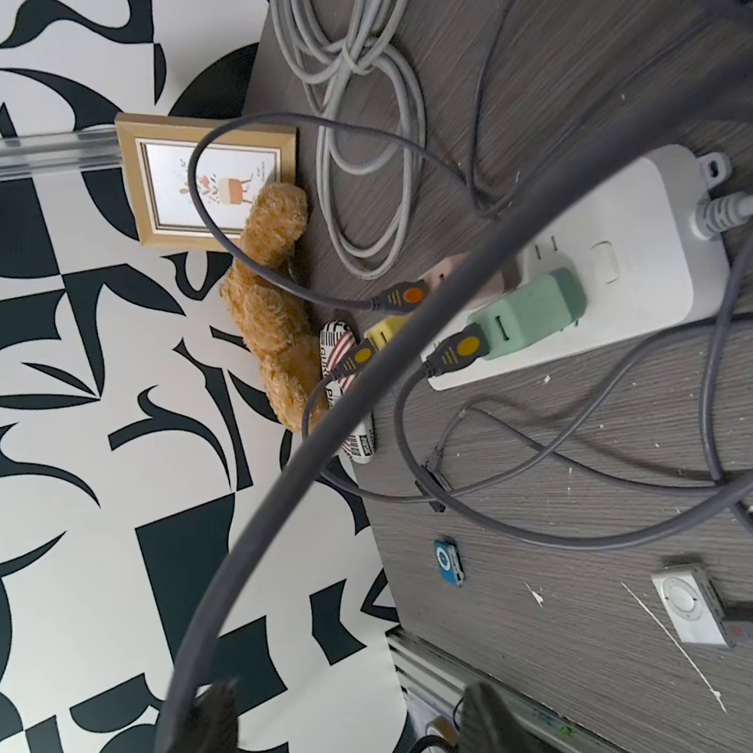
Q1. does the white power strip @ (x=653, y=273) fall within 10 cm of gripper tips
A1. nope

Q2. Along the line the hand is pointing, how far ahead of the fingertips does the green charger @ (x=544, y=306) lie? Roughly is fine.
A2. 19 cm

